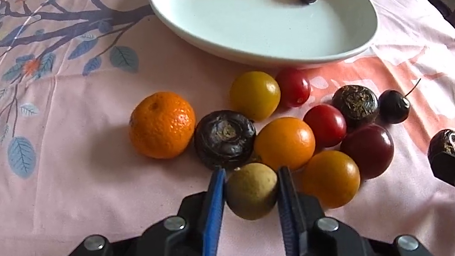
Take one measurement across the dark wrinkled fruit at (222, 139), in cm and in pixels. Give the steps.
True size ≈ 3.8 cm
Endpoints: (194, 140), (254, 138)
Size in the image = √((254 - 194)² + (140 - 138)²) = 60 px
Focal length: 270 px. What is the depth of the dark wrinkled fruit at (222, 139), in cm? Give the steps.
Depth = focal length × true size / size in the image = 270 × 3.8 / 60 = 17.1 cm
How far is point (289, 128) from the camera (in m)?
0.161
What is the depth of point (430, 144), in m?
0.153
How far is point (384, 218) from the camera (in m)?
0.158
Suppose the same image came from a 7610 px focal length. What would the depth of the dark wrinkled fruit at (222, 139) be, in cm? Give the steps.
Depth = focal length × true size / size in the image = 7610 × 3.8 / 60 = 482.0 cm
